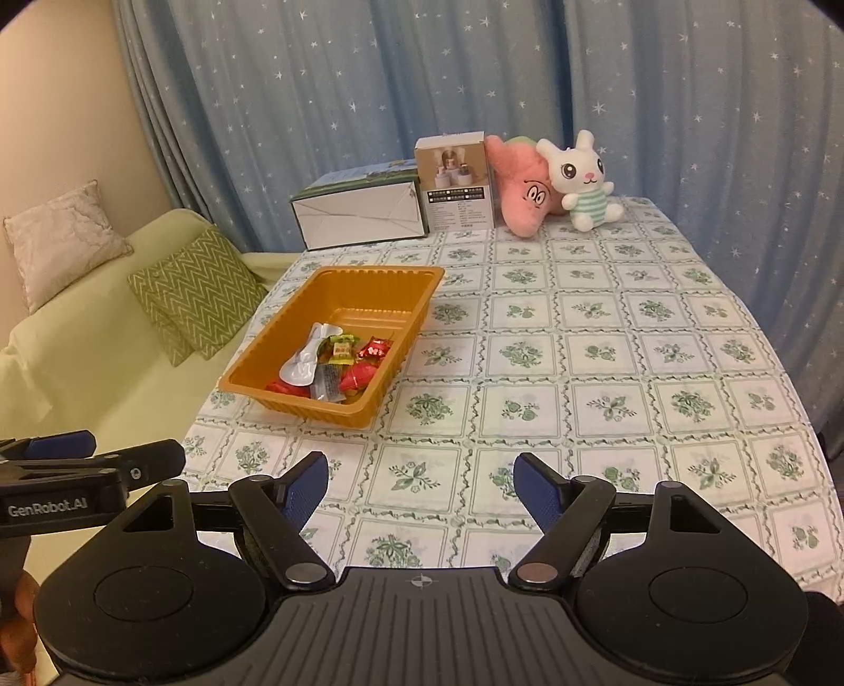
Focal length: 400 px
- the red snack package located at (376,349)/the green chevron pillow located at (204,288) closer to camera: The red snack package
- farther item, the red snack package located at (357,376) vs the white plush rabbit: The white plush rabbit
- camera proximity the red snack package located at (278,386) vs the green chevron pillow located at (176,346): The red snack package
